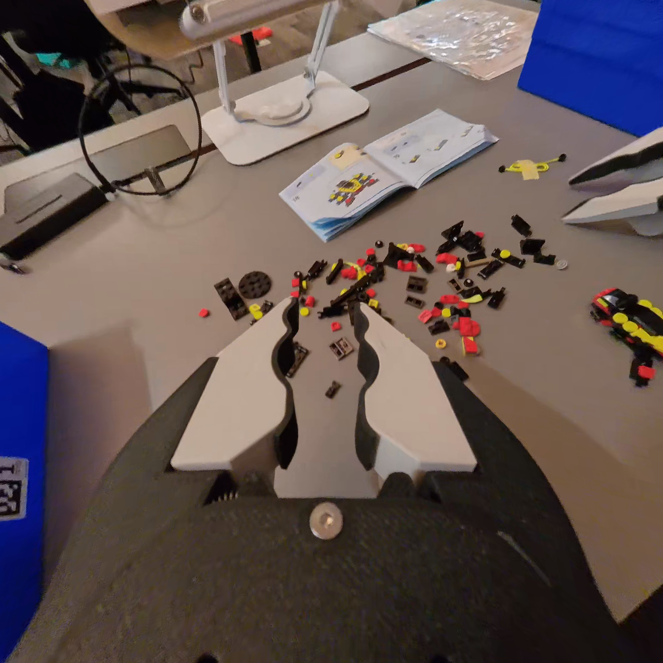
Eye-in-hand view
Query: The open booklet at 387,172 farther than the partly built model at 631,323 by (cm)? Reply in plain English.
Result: Around 11.0cm deeper.
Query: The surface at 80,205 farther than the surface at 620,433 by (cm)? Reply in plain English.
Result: Around 15.2cm deeper.
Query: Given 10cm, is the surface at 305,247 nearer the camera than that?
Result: No
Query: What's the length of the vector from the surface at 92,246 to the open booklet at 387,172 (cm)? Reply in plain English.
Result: I get 35.4cm.
